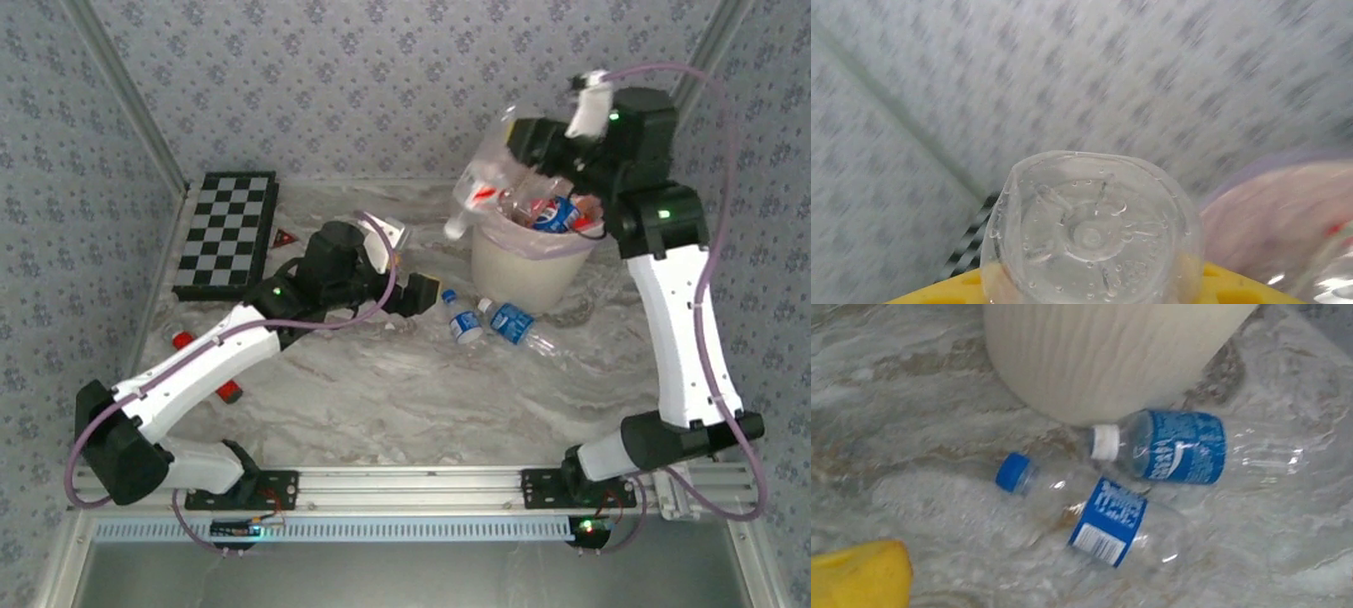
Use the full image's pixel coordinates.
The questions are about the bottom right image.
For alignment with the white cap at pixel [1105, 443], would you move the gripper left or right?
I'd say left.
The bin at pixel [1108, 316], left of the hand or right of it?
Confirmed: left.
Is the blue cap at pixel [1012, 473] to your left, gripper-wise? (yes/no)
yes
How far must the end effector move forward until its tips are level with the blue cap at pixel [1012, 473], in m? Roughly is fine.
Around 0.21 metres to go.
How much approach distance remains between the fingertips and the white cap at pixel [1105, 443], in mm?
Roughly 249 millimetres ahead of the tips.
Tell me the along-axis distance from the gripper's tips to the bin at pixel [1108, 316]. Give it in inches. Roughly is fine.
About 8 inches along the axis.
